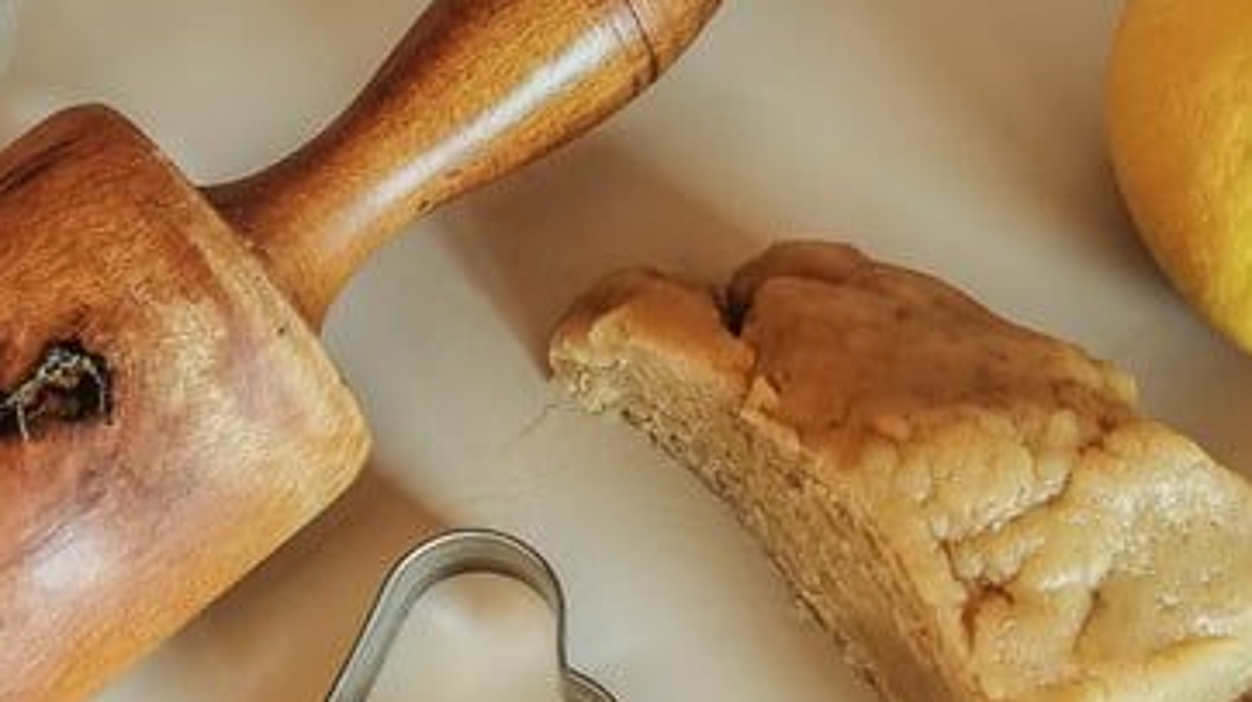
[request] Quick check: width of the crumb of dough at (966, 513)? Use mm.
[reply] 48 mm
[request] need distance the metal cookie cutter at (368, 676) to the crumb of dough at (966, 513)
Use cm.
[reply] 9.0 cm
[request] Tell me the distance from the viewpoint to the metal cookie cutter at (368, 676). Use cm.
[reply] 45.2 cm
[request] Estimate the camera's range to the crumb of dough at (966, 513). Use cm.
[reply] 41.0 cm
